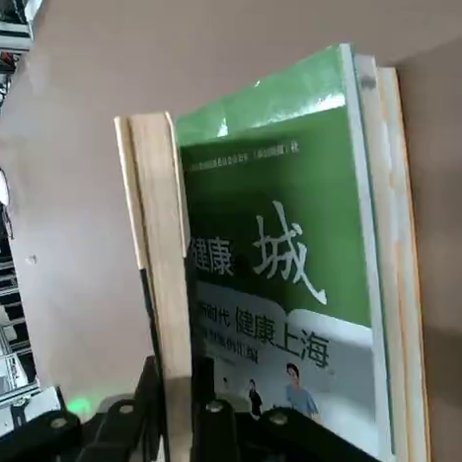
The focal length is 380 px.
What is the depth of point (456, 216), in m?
0.162
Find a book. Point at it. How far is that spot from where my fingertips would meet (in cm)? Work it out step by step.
Where the fingertips would meet: pixel (182, 372), depth ≈ 15.6 cm
Book: pixel (148, 152), depth ≈ 11.3 cm
Forward = object depth − fingertip depth = 11.3 − 15.6 = -4.3 cm
Right of the fingertips ≈ -0.8 cm
Down from the fingertips ≈ -8.0 cm
Distance = √(forward² + right² + down²) = √((-4.3)² + (-0.8)² + (-8.0)²) = 9.1 cm
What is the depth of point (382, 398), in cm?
16.4
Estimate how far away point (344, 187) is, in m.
0.156
